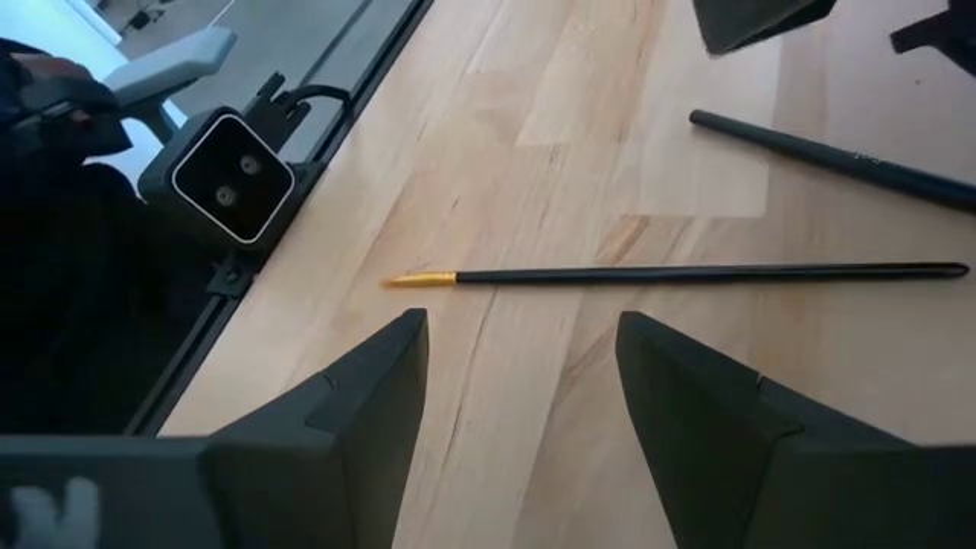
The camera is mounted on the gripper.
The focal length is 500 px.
Measured only along the gripper's pointing direction, how far away from the fingertips is the thin dark-handled paintbrush at x=862, y=272?
18 millimetres.
Exercise: find the lateral displacement from the fingertips to the thin dark-handled paintbrush at x=862, y=272.
[A] 83 millimetres right
[B] 83 millimetres left
A
Please tell me how far I should go up or down in the end effector's frame to center on the thin dark-handled paintbrush at x=862, y=272.
14 millimetres up.
